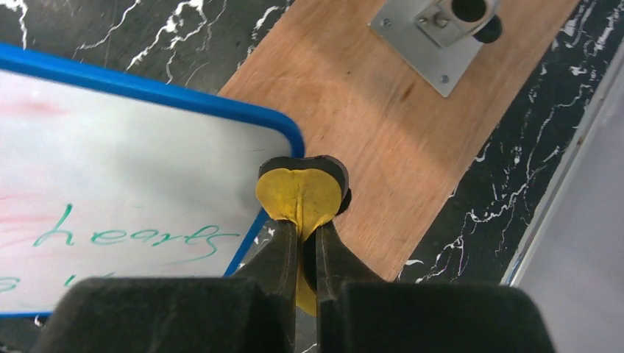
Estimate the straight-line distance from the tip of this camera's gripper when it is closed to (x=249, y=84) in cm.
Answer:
15.0

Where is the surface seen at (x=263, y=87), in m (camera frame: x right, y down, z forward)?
(-0.040, -0.076, 0.260)

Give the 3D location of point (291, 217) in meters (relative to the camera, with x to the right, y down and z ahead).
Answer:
(-0.009, 0.015, 0.127)

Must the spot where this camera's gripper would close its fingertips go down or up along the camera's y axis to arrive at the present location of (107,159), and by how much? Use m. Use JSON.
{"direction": "up", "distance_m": 0.025}

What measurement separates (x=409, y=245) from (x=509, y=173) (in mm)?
145

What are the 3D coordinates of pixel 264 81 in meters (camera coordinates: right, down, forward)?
(-0.039, -0.080, 0.260)

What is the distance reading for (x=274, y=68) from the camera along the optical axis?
262mm

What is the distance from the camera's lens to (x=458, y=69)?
0.302 m

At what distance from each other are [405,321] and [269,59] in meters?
0.259

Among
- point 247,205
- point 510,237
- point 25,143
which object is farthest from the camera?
point 510,237

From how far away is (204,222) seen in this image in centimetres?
15.5

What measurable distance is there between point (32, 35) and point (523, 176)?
45.9 centimetres

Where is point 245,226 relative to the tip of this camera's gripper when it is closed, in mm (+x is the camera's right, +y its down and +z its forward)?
(-26, 6, 13)

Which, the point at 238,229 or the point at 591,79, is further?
the point at 591,79

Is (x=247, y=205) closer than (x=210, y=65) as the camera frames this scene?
Yes

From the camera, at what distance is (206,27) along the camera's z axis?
259 millimetres

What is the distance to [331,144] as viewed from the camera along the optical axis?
0.903 feet

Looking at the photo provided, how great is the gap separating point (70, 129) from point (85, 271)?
0.110 meters

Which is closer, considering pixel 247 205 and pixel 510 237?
pixel 247 205

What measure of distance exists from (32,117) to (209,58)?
18.0cm

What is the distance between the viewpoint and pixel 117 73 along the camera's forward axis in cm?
9.8

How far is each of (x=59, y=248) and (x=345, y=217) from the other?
19.8 centimetres

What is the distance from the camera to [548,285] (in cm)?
34.4

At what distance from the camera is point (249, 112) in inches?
4.35

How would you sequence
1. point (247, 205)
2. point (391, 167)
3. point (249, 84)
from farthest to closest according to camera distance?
point (391, 167)
point (249, 84)
point (247, 205)

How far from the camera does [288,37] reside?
0.265m

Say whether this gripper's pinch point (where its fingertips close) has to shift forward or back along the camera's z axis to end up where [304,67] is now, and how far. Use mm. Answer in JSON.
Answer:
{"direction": "forward", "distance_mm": 119}
